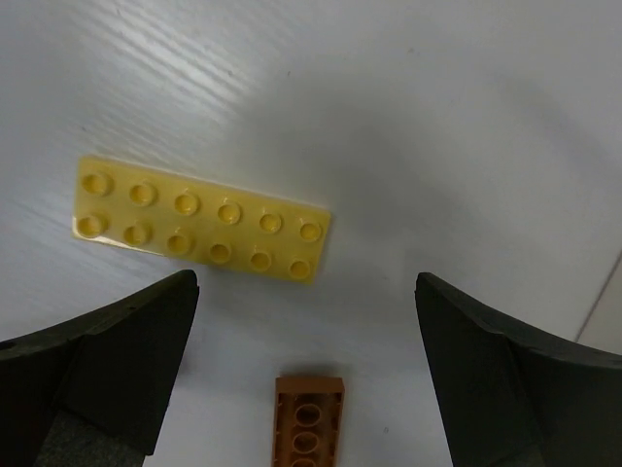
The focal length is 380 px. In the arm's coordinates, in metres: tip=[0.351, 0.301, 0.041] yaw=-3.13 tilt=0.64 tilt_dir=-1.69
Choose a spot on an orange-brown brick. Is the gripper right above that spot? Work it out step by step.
Orange-brown brick: pixel (309, 401)
Going straight down, the gripper lands at: (303, 268)
Gap right in the picture ≈ 0.002 m
Gap up in the picture ≈ -0.066 m
Picture right, in the arm's axes = (cos(yaw), sin(yaw)) = (cos(-3.13), sin(-3.13)) = (-1.000, -0.012)
Picture up, in the arm's axes = (-sin(yaw), cos(yaw)) = (0.012, -1.000)
Move = gap right × picture right + gap up × picture up = 0.002 × (-1.000, -0.012) + (-0.066) × (0.012, -1.000) = (-0.003, 0.066) m
Target = tip + move = (0.351, 0.301) + (-0.003, 0.066) = (0.348, 0.367) m
Length of the move = √((-0.003)² + 0.066²) = 0.066 m
Lined up (within 0.02 m)? 0.066 ≥ 0.02, so no
